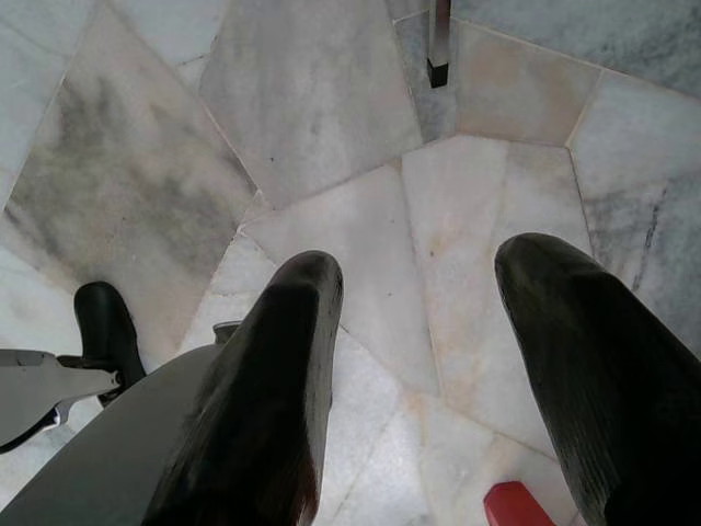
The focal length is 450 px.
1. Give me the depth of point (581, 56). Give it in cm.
60.1 cm
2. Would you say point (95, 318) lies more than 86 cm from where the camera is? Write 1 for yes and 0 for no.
0
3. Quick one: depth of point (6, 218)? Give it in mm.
618 mm
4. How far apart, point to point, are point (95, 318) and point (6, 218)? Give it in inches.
7.6 in
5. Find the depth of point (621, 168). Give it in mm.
617 mm
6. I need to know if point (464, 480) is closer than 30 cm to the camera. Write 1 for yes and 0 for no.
0
